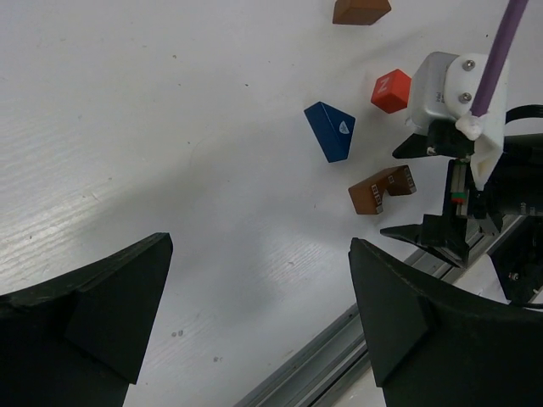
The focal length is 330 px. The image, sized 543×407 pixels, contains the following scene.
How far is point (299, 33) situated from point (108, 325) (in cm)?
30.9

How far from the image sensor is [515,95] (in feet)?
1.52

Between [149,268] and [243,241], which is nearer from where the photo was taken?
[149,268]

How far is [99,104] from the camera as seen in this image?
244mm

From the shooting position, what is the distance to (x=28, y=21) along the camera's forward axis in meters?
0.23

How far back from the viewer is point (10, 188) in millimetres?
220

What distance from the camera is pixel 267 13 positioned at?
0.30m

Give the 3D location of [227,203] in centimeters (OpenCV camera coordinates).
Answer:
(-3.7, -0.2, 28.4)

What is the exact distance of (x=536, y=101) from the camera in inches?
19.19

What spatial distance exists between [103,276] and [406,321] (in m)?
0.08

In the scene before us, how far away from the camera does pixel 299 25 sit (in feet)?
1.04

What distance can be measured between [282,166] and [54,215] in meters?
0.18

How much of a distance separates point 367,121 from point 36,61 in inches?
11.48

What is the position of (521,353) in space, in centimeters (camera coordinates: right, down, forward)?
(3.8, 2.3, 5.1)

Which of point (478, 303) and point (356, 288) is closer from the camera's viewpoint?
point (478, 303)

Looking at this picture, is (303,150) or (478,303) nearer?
(478,303)

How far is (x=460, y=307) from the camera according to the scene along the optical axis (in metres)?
0.07

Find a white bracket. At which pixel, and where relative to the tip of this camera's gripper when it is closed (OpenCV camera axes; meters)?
[449,89], offset (0.100, -0.079, 0.025)
